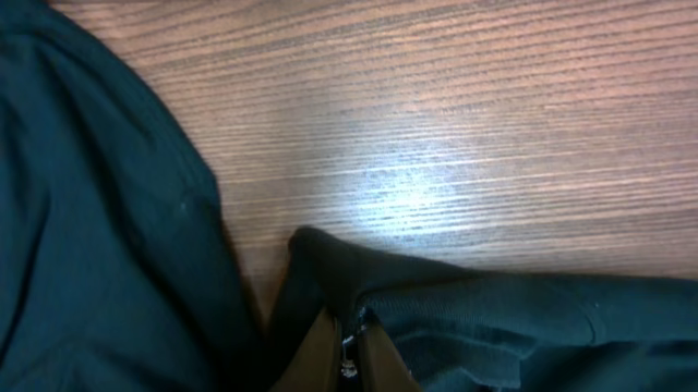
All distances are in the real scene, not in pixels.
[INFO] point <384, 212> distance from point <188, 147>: 5.1in
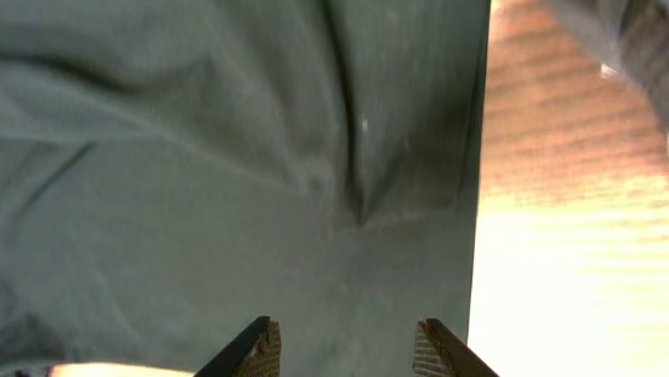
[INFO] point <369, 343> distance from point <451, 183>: 4.9in
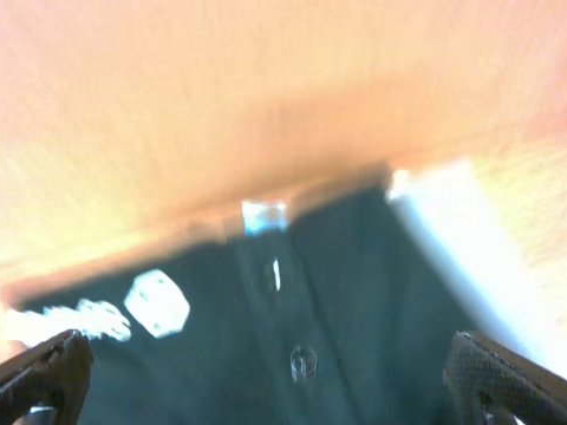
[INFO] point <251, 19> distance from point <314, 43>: 1.9in
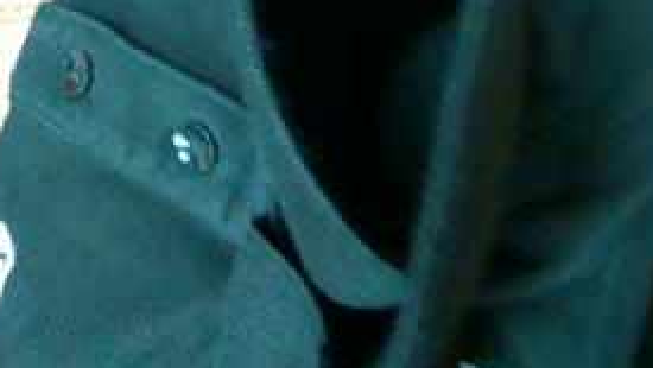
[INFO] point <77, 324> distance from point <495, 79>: 5.1in
